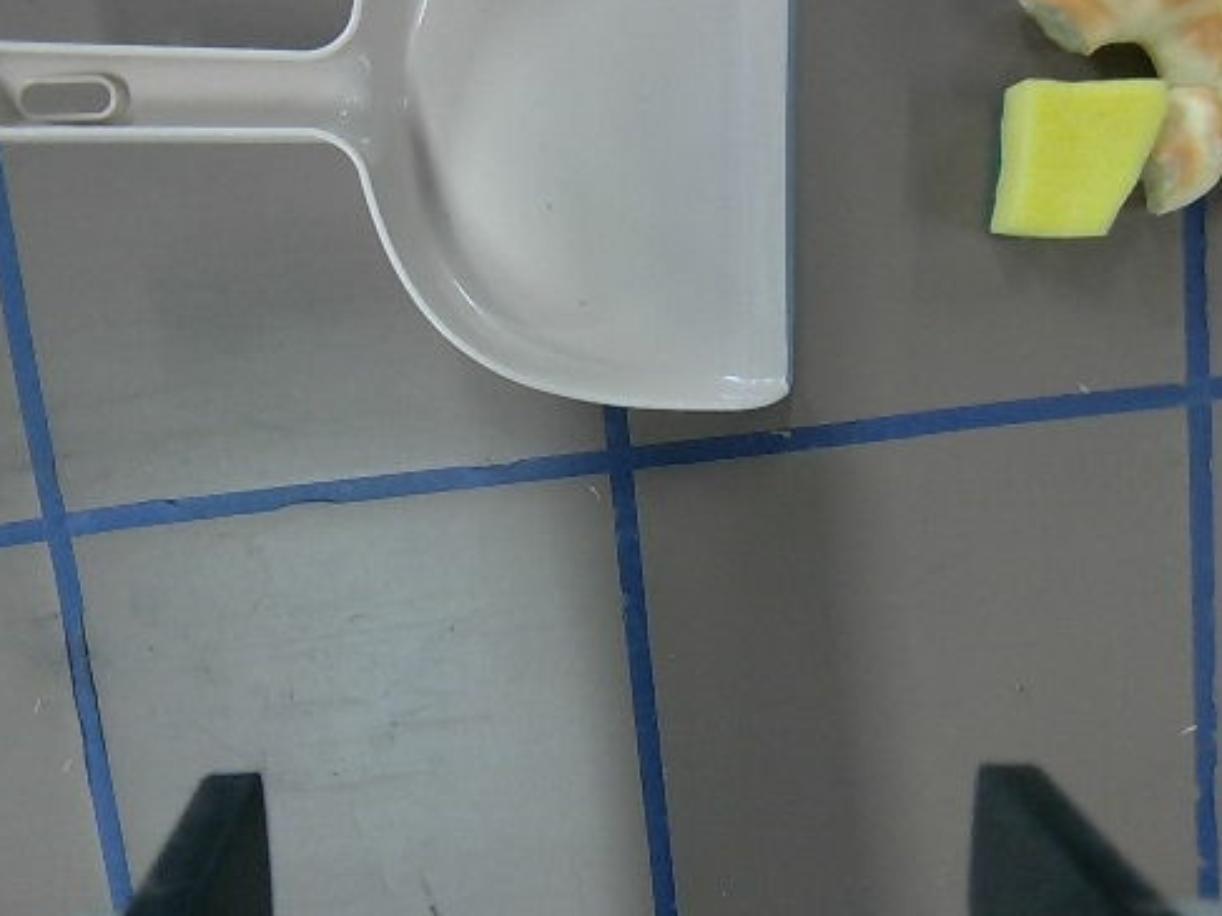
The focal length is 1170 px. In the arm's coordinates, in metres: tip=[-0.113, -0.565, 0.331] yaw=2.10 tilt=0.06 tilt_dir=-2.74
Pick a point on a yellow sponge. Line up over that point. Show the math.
Yellow sponge: at (1075, 136)
Where the gripper would land: (576, 464)
Offset right in the picture ≈ 0.189 m
Offset up in the picture ≈ 0.123 m
Picture right, in the arm's axes = (cos(yaw), sin(yaw)) = (cos(2.10), sin(2.10)) = (-0.505, 0.863)
Picture up, in the arm's axes = (-sin(yaw), cos(yaw)) = (-0.863, -0.505)
Move = offset right × picture right + offset up × picture up = 0.189 × (-0.505, 0.863) + 0.123 × (-0.863, -0.505) = (-0.202, 0.101) m
New position = tip + move = (-0.113, -0.565) + (-0.202, 0.101) = (-0.315, -0.464) m
Distance to move = √((-0.202)² + 0.101²) = 0.226 m
Lined up before moving (within 0.02 m)? 0.226 ≥ 0.02, so no
